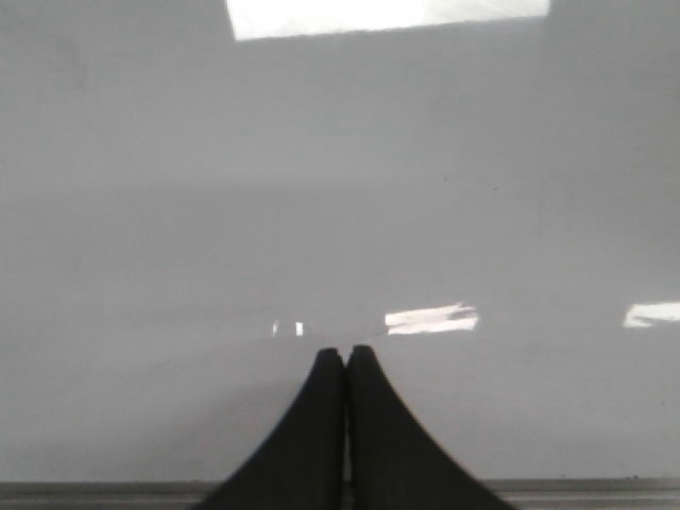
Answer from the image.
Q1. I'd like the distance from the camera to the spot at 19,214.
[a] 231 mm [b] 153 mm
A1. b

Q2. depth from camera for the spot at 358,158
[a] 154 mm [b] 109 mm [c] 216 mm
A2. a

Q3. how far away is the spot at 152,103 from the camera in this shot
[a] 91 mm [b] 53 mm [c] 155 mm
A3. c

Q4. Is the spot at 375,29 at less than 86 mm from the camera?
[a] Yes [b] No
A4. b

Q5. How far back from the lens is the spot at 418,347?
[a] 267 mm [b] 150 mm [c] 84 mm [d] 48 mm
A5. b

